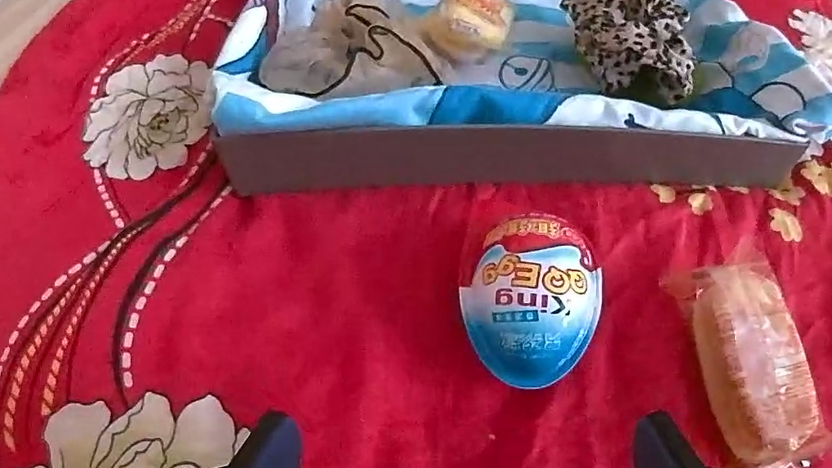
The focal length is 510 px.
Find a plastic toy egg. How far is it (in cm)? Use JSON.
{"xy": [531, 296], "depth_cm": 16.5}
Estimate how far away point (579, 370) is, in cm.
18.6
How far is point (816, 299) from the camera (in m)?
0.21
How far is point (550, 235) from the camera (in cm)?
17.4
